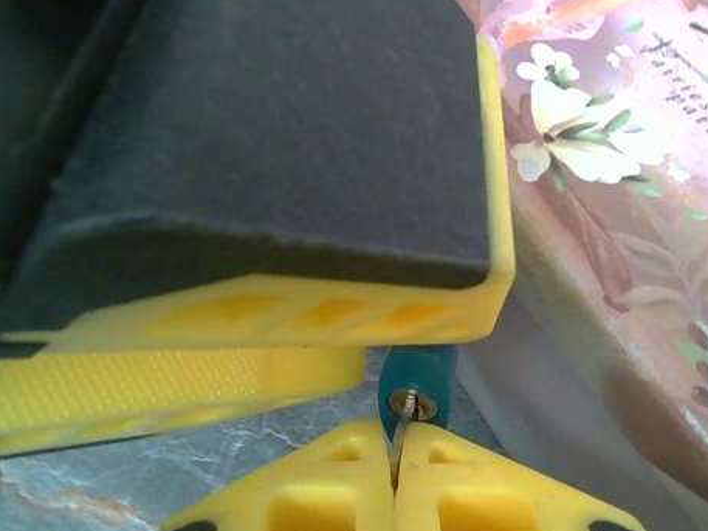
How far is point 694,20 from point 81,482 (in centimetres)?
19.2

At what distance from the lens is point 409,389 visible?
0.102 metres

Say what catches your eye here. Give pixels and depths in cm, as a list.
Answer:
- thin key (402, 432): 8.8 cm

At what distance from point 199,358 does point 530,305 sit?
2.60 inches

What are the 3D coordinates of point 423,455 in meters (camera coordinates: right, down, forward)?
(0.009, 0.025, 0.082)

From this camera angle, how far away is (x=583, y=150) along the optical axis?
0.114 m

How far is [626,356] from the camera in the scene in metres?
0.098

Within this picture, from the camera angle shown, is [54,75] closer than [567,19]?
Yes

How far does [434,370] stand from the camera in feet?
0.338

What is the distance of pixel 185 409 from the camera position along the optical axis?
0.295 ft

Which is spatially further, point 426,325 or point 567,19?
point 567,19

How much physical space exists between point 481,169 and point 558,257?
5.0 cm

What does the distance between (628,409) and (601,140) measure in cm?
5.1

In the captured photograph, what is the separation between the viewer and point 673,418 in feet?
0.307

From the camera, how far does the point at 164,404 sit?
0.086 meters

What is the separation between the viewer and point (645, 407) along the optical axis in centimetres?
9.9

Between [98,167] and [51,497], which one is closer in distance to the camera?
[98,167]

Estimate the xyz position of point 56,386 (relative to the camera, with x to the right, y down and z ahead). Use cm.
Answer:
(-3.7, 1.5, 7.9)
